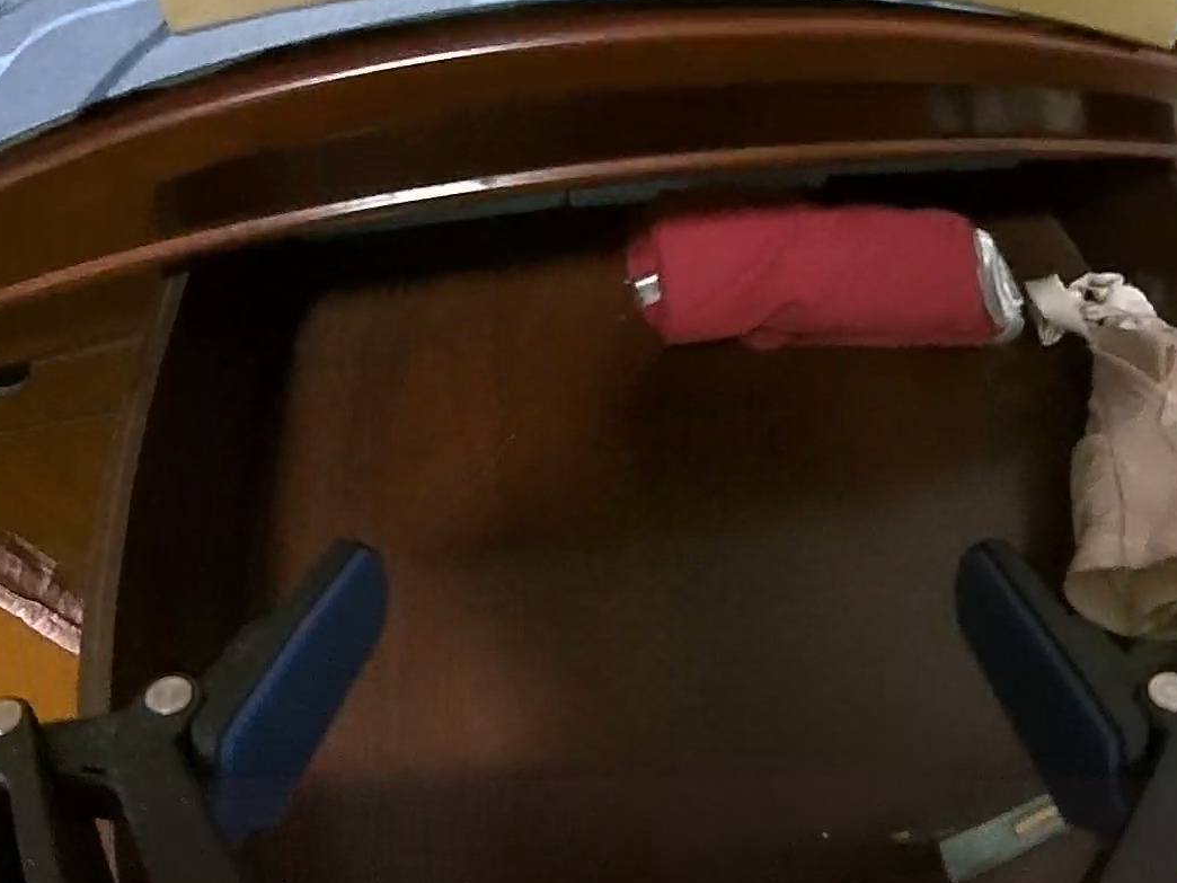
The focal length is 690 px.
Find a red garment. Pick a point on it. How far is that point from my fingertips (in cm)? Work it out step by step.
Where the fingertips would meet: at (667, 531), depth ≈ 13.1 cm
Red garment: at (790, 274), depth ≈ 25.4 cm
Ahead = object depth - fingertip depth = 25.4 - 13.1 = 12.3 cm
Right of the fingertips ≈ 4.6 cm
Down from the fingertips ≈ -6.3 cm
Total distance = sqrt(ahead^2 + right^2 + down^2) = sqrt(12.3^2 + 4.6^2 + (-6.3)^2) = 14.6 cm
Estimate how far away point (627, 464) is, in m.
0.24
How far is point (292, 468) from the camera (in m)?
0.23
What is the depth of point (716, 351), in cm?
27.0
